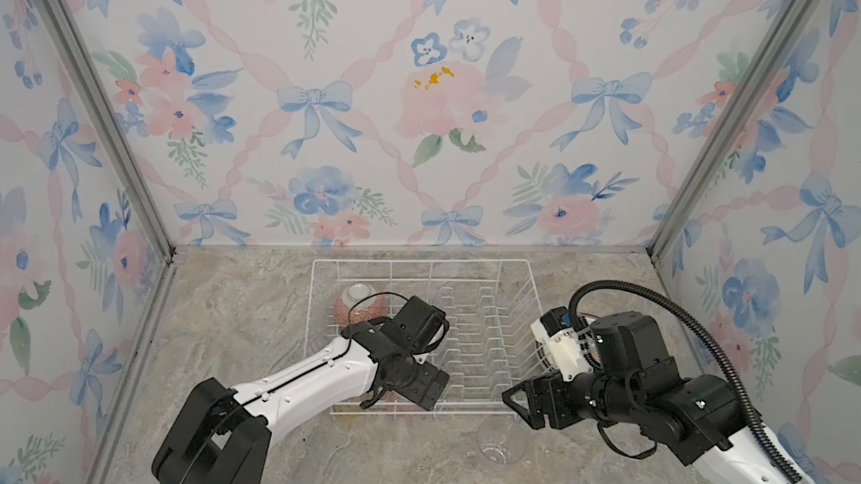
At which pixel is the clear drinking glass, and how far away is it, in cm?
(505, 441), 89.4 cm
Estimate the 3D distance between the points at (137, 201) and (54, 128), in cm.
26.2
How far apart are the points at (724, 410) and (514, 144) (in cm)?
71.0
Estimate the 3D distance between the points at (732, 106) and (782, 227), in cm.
25.3
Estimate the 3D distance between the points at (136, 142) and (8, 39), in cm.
29.3
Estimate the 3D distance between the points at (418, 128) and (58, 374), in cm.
79.3
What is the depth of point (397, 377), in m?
0.67
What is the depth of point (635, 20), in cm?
87.4
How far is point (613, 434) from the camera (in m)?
0.94
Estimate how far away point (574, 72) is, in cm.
94.0
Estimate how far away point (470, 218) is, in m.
1.21
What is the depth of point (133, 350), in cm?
110.4
